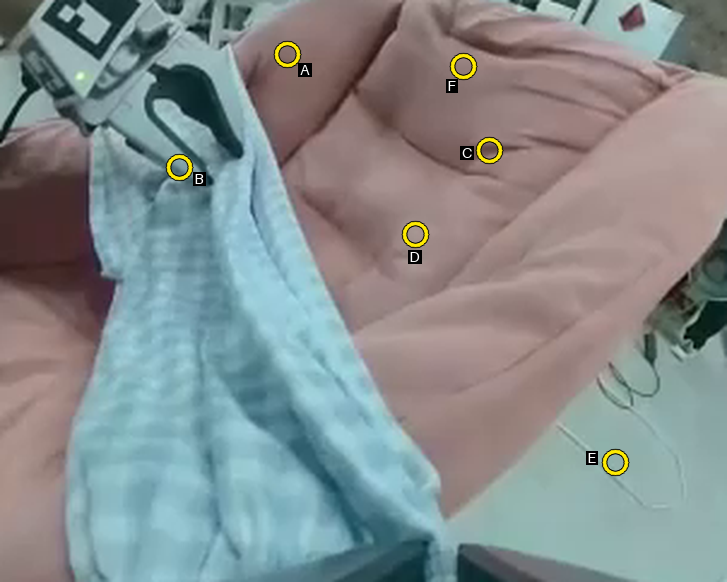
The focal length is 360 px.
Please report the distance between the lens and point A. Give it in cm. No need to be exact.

48 centimeters.

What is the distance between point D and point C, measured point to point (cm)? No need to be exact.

12 centimeters.

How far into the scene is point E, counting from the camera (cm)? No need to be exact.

89 centimeters.

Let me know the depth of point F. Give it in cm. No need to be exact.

39 centimeters.

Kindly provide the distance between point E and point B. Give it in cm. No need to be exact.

130 centimeters.

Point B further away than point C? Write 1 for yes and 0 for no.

0

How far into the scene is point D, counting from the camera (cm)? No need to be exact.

40 centimeters.

